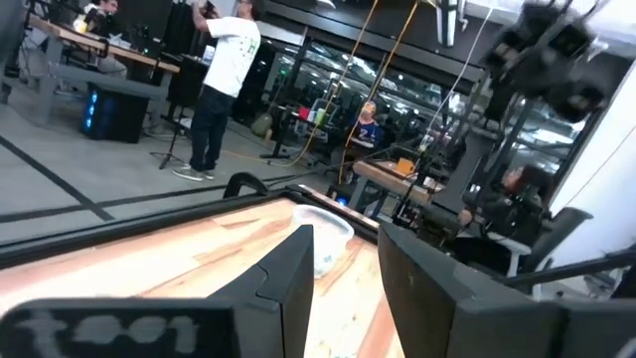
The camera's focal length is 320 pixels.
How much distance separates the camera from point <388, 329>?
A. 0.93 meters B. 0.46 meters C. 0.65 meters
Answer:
B
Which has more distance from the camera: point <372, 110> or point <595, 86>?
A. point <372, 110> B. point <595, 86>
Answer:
A
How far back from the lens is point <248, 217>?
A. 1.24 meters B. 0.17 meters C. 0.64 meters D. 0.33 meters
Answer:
C
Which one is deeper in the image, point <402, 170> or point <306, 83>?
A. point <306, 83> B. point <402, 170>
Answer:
A
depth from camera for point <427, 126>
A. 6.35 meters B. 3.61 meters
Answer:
B
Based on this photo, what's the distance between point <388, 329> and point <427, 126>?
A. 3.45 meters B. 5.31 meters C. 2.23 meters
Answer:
A
